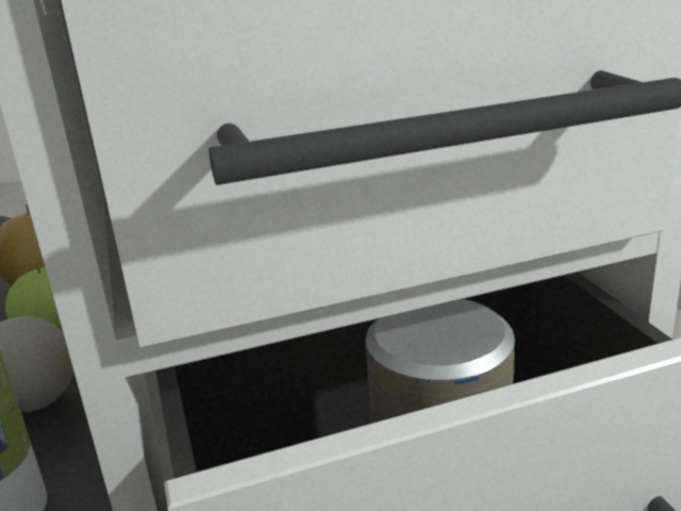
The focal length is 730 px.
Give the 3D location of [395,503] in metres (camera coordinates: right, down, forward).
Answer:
(0.018, 0.083, 0.244)

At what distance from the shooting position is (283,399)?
417mm

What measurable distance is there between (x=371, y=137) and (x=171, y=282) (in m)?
0.088

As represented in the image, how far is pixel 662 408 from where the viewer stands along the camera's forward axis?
0.879 feet

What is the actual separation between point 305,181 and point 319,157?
41 mm

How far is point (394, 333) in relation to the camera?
12.70 inches

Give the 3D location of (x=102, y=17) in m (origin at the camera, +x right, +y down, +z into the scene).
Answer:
(-0.068, -0.068, 0.213)

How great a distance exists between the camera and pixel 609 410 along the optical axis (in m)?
0.259

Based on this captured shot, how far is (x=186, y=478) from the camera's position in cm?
22.5

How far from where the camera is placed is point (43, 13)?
24.4cm

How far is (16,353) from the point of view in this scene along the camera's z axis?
496 mm

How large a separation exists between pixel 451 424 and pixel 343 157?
95mm

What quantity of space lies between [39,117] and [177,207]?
0.160 feet

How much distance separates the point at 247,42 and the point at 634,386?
17.9cm

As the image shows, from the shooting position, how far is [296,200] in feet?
0.834

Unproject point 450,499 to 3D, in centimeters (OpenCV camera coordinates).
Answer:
(3.8, 8.5, 25.1)

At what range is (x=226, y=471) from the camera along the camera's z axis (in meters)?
0.227
